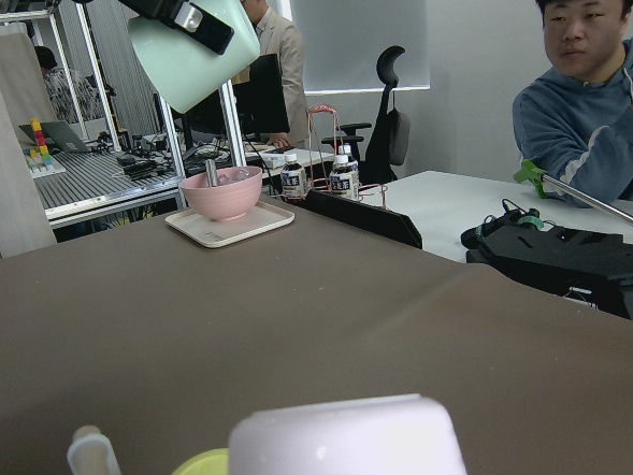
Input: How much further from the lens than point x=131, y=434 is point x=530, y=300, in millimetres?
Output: 141 mm
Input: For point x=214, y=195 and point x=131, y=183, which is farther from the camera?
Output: Point x=131, y=183
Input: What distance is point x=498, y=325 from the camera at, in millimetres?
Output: 609 mm
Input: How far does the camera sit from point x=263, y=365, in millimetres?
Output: 597 mm
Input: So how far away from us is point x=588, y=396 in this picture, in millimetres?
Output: 474 mm
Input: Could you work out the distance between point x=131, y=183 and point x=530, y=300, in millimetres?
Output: 1717 mm
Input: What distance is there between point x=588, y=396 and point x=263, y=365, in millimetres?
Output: 344 mm
